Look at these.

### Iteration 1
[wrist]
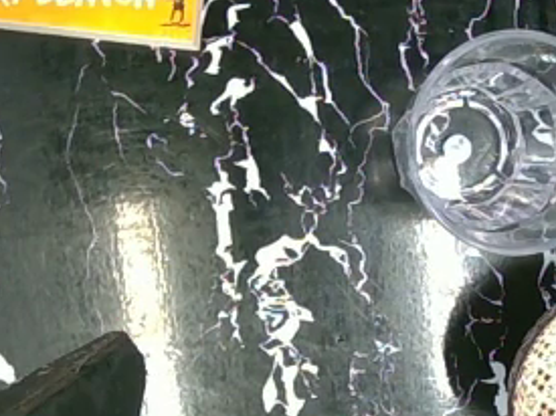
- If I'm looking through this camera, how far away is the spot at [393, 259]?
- 37.7 cm
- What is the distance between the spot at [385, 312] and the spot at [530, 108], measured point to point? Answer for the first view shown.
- 11.9 cm
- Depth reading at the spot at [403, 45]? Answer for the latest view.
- 37.1 cm

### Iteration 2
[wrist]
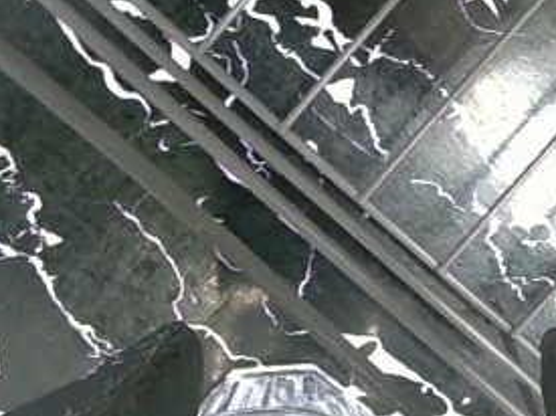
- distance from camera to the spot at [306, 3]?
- 24.0 cm

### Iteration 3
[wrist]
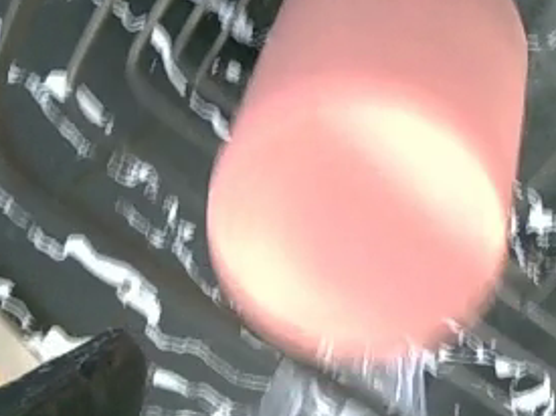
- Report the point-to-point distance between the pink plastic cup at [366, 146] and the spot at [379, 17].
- 4.6 cm
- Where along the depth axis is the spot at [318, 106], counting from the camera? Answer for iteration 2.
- 24.3 cm
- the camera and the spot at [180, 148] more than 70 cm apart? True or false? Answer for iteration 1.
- false
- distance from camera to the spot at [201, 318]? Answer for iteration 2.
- 25.4 cm
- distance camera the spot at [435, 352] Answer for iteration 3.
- 34.3 cm
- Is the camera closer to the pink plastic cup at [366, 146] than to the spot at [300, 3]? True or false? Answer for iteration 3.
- true
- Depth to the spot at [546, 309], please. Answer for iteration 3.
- 32.2 cm
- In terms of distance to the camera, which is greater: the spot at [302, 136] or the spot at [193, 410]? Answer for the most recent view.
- the spot at [193, 410]
